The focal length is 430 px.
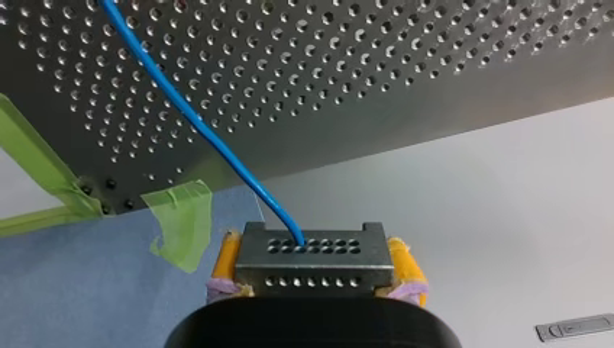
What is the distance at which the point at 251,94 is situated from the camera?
370 millimetres

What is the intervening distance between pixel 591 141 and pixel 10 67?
0.548 m

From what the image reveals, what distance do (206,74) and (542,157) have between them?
1.182 ft

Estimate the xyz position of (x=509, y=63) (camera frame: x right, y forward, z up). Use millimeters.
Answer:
(160, 351, 98)

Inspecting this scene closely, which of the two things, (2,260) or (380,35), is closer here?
(380,35)

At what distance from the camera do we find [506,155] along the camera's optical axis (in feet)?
1.550

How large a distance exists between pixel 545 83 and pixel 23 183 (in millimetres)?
498

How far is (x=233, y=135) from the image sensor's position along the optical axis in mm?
398

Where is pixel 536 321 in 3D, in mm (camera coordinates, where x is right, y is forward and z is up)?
(363, 698, -215)

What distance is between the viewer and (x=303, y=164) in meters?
0.423

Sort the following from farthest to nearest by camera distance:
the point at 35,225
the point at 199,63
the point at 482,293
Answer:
1. the point at 482,293
2. the point at 35,225
3. the point at 199,63

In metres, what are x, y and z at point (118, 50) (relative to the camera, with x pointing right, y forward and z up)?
(-0.148, 0.341, 0.106)

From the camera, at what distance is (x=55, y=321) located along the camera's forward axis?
62.4 centimetres

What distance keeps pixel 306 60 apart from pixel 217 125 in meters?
0.101

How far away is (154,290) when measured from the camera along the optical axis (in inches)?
24.66

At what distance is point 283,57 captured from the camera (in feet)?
1.146

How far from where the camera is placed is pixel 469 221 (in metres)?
0.548

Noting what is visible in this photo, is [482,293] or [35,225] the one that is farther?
[482,293]

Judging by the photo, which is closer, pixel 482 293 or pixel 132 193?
pixel 132 193

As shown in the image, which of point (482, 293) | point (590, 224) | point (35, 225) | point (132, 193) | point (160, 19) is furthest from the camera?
point (482, 293)

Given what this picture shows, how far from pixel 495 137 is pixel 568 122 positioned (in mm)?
70

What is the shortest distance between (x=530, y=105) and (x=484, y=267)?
310 mm

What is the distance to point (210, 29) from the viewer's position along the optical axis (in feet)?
1.084
